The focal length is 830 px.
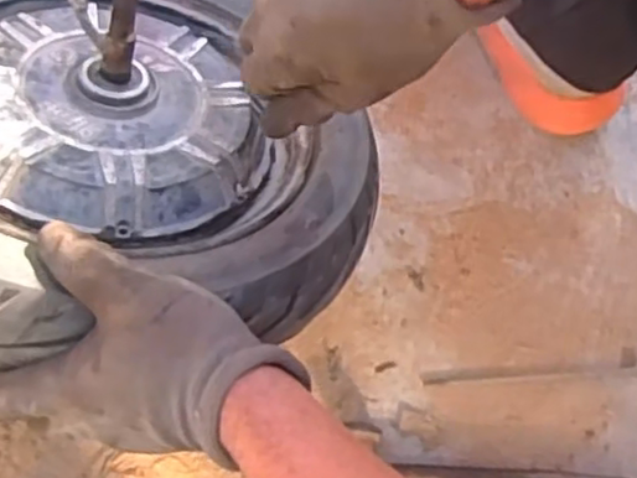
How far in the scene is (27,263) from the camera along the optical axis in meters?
0.408

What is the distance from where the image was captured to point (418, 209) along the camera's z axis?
685 mm

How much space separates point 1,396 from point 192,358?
0.102 meters

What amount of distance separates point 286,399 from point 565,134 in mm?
417

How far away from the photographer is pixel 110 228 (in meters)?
0.458

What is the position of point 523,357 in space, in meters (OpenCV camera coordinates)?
(0.160, 0.093, 0.672)

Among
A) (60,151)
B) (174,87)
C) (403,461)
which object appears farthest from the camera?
(403,461)

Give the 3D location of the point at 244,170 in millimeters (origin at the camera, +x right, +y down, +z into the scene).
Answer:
(-46, -42, 511)

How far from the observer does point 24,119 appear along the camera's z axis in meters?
0.472

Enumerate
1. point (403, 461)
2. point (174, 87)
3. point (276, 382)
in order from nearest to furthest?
point (276, 382) < point (174, 87) < point (403, 461)

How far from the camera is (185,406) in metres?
0.386

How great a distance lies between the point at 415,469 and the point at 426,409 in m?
0.048

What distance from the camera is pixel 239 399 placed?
37.5 cm

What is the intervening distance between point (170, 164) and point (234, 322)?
13.1 cm

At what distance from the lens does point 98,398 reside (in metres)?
0.391

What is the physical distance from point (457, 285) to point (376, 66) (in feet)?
1.004

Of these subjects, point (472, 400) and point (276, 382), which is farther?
point (472, 400)

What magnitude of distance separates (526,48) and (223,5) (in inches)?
9.06

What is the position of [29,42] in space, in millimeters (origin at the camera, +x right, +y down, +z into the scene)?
(-187, -127, 521)

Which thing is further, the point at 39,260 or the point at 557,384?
the point at 557,384

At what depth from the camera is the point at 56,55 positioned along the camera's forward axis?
0.520 m

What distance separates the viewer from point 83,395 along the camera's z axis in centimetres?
39.1
